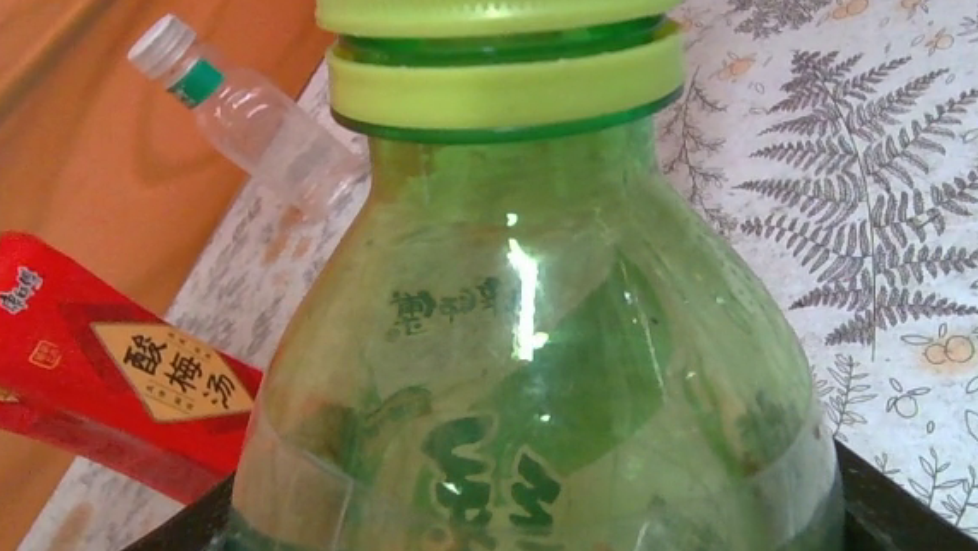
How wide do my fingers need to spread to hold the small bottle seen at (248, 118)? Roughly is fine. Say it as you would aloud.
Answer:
six centimetres
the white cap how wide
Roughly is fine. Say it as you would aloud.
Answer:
three centimetres
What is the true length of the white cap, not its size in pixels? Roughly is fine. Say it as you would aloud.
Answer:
four centimetres
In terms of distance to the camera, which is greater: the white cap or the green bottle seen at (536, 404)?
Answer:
the white cap
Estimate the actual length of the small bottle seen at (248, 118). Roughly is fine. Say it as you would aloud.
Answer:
sixteen centimetres
